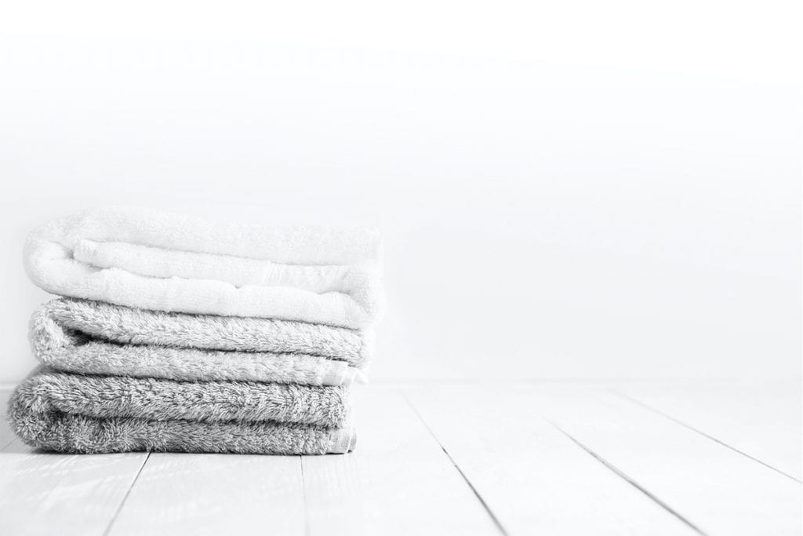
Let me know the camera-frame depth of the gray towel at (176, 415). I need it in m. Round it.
Approximately 1.10m
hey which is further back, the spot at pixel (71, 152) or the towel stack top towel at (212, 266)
The spot at pixel (71, 152)
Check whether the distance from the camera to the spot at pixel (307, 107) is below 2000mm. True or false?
True
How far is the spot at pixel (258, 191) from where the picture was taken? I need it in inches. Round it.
Approximately 58in
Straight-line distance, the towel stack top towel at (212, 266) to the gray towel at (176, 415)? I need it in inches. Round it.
Approximately 5in
